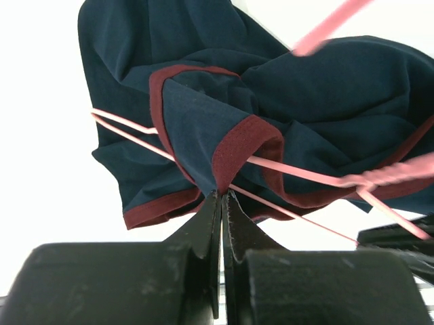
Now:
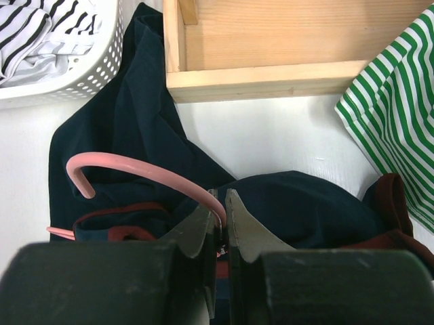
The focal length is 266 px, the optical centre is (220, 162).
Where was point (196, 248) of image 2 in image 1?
on the gripper
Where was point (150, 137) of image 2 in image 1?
[197, 0]
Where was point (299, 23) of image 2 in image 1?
out of view
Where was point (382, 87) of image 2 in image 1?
out of view
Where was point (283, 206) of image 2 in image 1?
[364, 69]
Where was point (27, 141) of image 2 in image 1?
[50, 27]
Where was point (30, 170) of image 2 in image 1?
[62, 63]
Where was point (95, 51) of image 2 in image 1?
out of view
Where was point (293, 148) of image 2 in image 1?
[364, 10]
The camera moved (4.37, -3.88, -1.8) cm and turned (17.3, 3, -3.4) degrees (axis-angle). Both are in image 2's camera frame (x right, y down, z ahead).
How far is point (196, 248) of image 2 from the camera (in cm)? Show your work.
Match in image 1: it moves with the camera, so can't triangulate
Depth by eye ≈ 7.1 cm
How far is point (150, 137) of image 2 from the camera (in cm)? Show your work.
Match in image 1: (197, 0)
Lens distortion: small
Without the rotation = (197, 0) rotated by (-17.3, -3, 3.4) degrees = (193, 94)
Disparity in x = 193 - 150 = 43 px
Pixels from centre = 193 - 220 = -27 px
Depth = (focal length × move right - pixels from centre × move ahead) / disparity = (266 × 4.37 - (-27) × (-1.8)) / 43 = (1162.42 - 48.6) / 43 = 1113.82 / 43 = 25.9 cm
